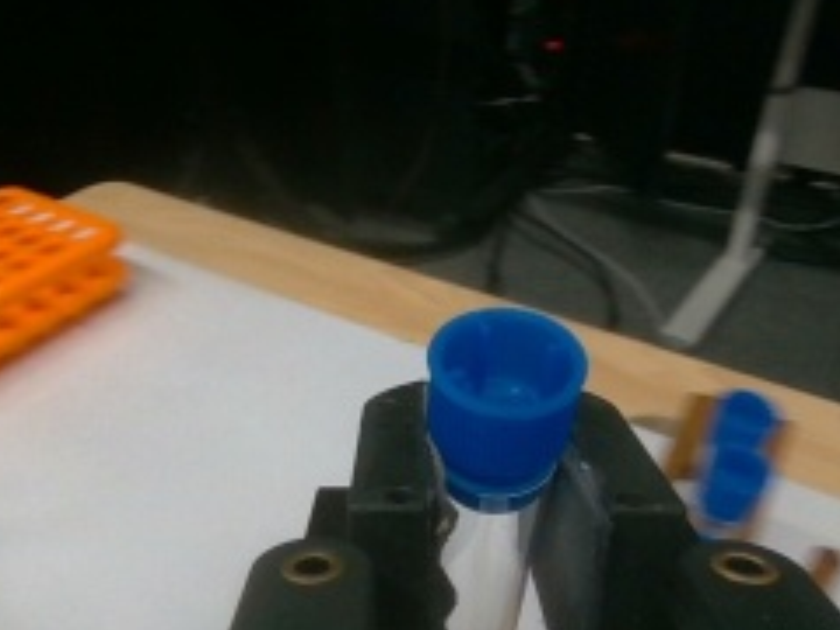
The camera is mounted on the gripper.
> Give me a length estimate for the blue cap at <736, 474>. Round it. Tell me briefly.
I'd put the blue cap at <736, 474> at 2 cm.
